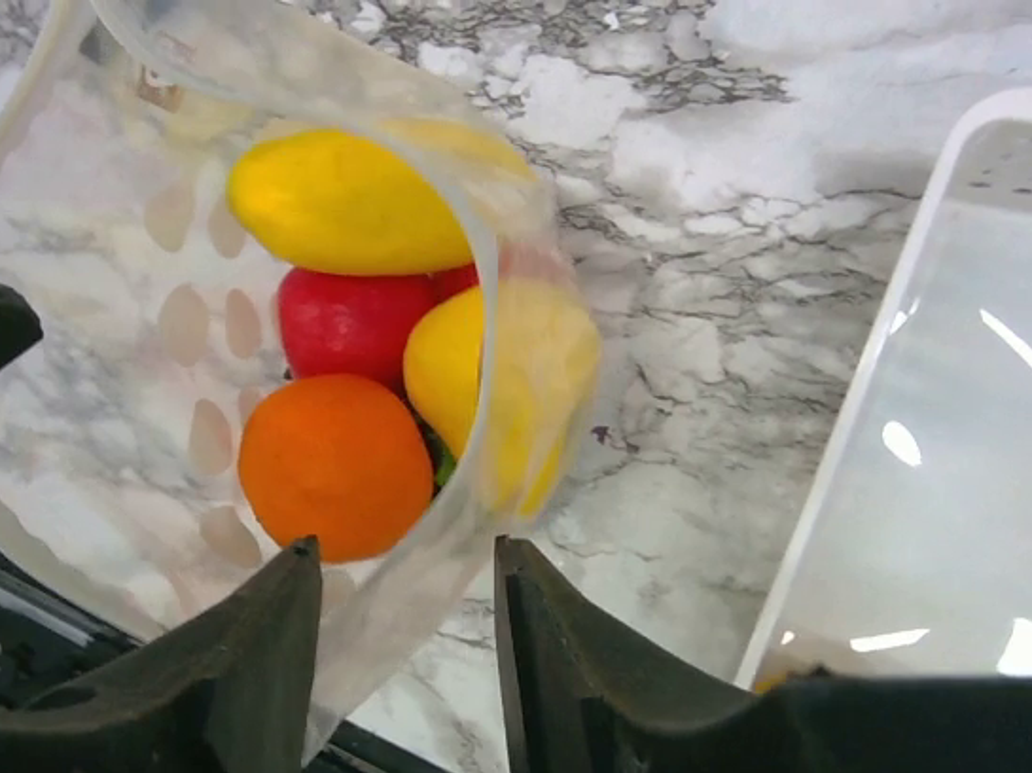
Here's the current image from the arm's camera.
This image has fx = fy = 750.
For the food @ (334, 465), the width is 6.9 centimeters.
